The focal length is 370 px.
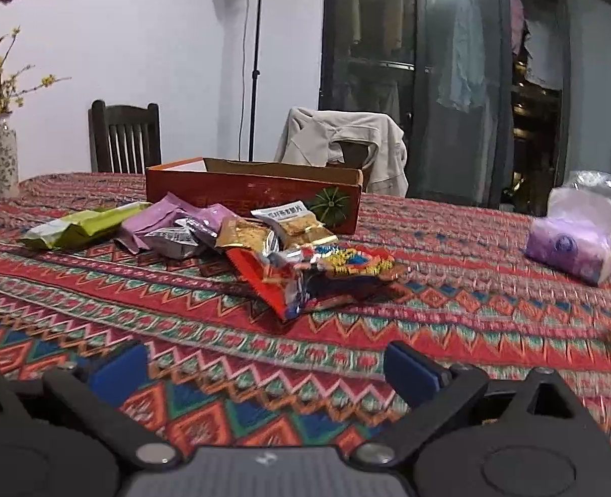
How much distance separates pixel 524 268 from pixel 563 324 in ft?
0.54

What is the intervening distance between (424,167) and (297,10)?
1.26 meters

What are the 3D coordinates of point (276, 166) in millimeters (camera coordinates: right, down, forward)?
(-56, -161, 727)

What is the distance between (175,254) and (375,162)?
122.1 centimetres

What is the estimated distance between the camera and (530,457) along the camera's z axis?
1.92 inches

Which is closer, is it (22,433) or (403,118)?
(22,433)

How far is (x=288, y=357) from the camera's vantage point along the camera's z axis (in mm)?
232

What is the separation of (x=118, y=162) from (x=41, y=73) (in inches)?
17.70

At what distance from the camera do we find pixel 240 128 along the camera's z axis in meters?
2.14

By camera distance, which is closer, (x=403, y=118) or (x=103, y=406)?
(x=103, y=406)

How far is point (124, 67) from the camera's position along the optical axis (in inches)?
44.54

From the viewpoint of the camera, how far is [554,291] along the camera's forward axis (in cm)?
37.3

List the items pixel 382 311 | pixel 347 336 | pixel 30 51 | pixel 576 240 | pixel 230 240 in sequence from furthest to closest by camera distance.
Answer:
1. pixel 30 51
2. pixel 576 240
3. pixel 230 240
4. pixel 382 311
5. pixel 347 336

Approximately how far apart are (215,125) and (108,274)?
1937mm

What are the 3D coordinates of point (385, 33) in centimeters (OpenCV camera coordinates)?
(52.6, -133.4, 202.4)

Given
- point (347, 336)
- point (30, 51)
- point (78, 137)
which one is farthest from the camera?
point (78, 137)

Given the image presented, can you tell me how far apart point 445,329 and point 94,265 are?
33.6cm

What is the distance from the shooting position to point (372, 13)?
1982 millimetres

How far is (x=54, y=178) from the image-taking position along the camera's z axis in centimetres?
83.6

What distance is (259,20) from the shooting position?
5.694 ft

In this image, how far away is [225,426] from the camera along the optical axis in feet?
0.55

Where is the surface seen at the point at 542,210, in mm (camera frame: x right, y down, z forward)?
(2255, -366, 3018)
